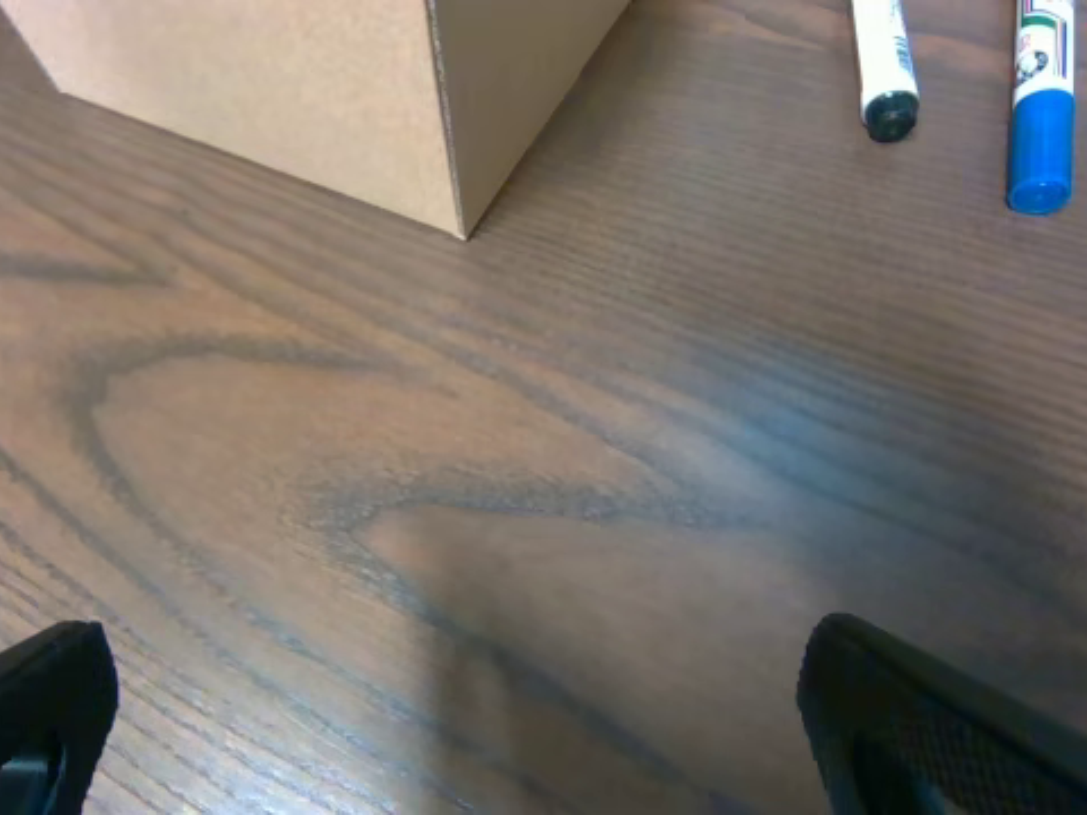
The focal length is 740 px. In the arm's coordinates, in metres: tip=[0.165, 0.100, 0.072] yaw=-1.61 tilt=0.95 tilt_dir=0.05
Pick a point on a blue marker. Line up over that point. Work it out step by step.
Blue marker: pixel (1040, 132)
Spot straight below the gripper: (493, 738)
Gap right in the picture: about 0.169 m
Gap up in the picture: about 0.165 m
Picture right, in the arm's axes = (cos(yaw), sin(yaw)) = (cos(-1.61), sin(-1.61)) = (-0.039, -0.999)
Picture up, in the arm's axes = (-sin(yaw), cos(yaw)) = (0.999, -0.039)
Move = gap right * picture right + gap up * picture up = 0.169 * (-0.039, -0.999) + 0.165 * (0.999, -0.039) = (0.158, -0.175) m
Target = tip + move = (0.165, 0.100) + (0.158, -0.175) = (0.323, -0.075) m
Distance to move = sqrt(0.158^2 + (-0.175)^2) = 0.236 m
Lined up before the move (within 0.02 m)? 0.236 >= 0.02, so no
